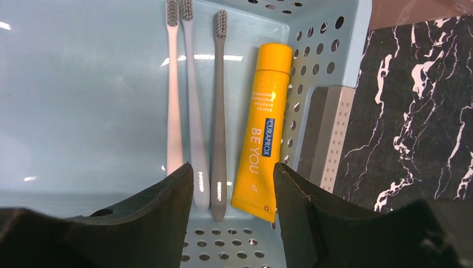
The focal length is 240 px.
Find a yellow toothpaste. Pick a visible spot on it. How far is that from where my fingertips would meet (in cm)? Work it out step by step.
Where the fingertips would meet: at (224, 165), depth ≈ 14.9 cm
Yellow toothpaste: at (253, 198), depth ≈ 21.8 cm
Forward = object depth - fingertip depth = 21.8 - 14.9 = 6.9 cm
Right of the fingertips ≈ 2.3 cm
Down from the fingertips ≈ 3.8 cm
Straight-line distance = sqrt(forward^2 + right^2 + down^2) = sqrt(6.9^2 + 2.3^2 + 3.8^2) = 8.2 cm
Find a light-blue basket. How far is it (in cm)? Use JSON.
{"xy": [84, 61], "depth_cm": 17.9}
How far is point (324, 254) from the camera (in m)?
0.07
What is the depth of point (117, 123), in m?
0.19
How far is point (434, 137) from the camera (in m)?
0.29
